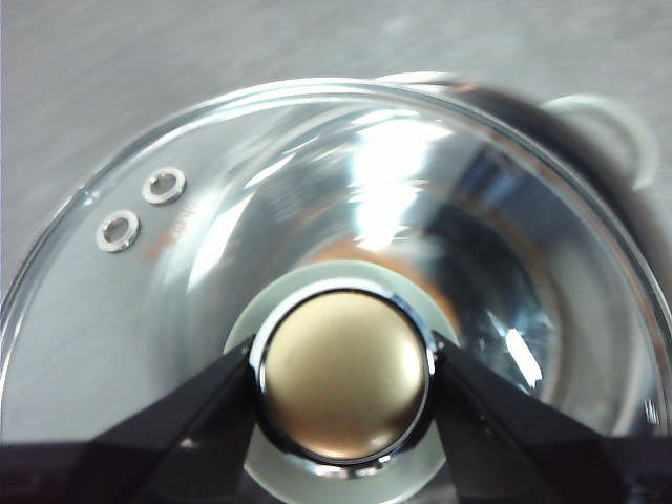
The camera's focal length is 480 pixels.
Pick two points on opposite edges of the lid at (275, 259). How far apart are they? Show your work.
Actual size ≈ 21.1 cm
Edges: (26, 263), (639, 254)
Size in pixels = √((639 − 26)² + (263 − 254)²) = 613 px
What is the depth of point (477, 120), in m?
0.177
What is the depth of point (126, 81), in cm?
45.0
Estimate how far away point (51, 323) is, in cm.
37.7
